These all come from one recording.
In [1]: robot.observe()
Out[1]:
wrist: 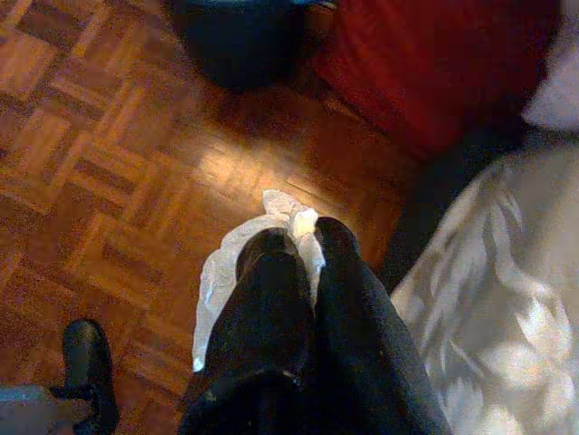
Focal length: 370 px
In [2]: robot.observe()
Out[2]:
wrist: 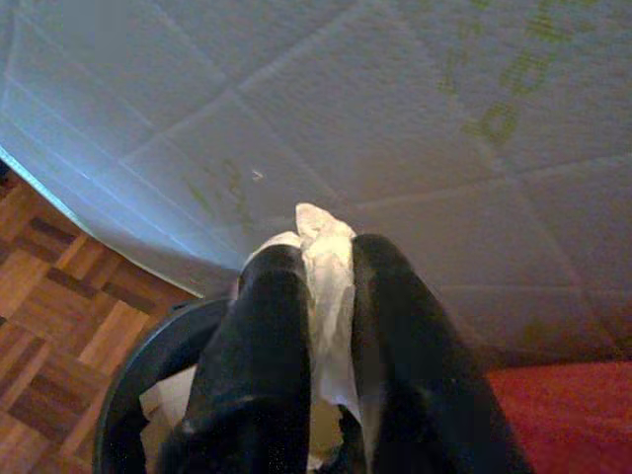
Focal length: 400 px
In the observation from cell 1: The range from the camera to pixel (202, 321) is 99 millimetres.
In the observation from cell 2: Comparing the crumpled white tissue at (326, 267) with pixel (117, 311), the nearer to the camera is the crumpled white tissue at (326, 267).
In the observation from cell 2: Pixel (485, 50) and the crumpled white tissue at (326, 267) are 116 millimetres apart.
